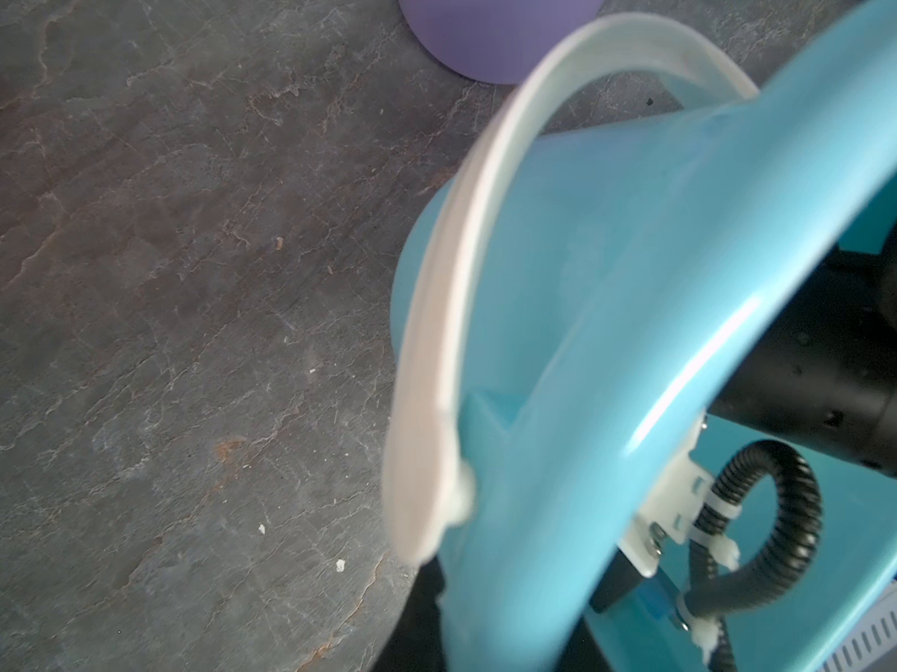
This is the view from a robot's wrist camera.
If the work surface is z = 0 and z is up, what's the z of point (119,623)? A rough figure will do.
0 centimetres.
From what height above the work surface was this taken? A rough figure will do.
29 centimetres.
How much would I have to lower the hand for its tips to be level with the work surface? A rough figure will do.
19 centimetres.
